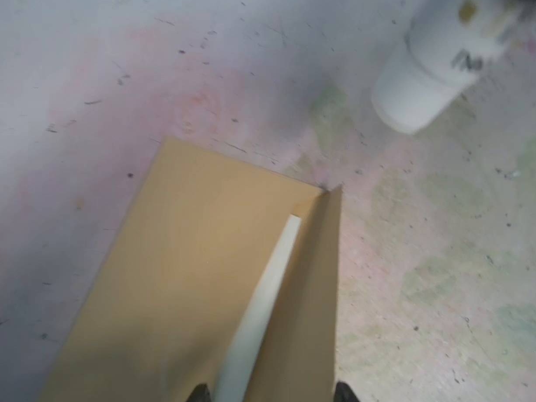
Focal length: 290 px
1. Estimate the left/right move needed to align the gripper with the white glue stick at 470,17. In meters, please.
0.050 m right or so.
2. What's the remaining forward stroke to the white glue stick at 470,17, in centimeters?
That'd be 2.3 cm.
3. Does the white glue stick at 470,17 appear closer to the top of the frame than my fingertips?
Yes.
